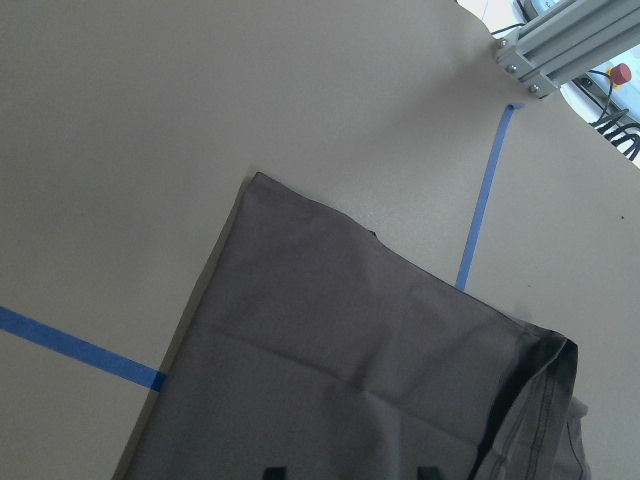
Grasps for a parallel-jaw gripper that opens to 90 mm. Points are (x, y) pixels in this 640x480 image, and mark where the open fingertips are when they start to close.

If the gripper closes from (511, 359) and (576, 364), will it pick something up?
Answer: Yes

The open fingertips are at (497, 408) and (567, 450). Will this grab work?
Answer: No

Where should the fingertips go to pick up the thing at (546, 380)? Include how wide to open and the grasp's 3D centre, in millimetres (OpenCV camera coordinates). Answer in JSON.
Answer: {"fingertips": [[521, 339], [576, 400]], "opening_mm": 82, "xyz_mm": [197, 110, 399]}

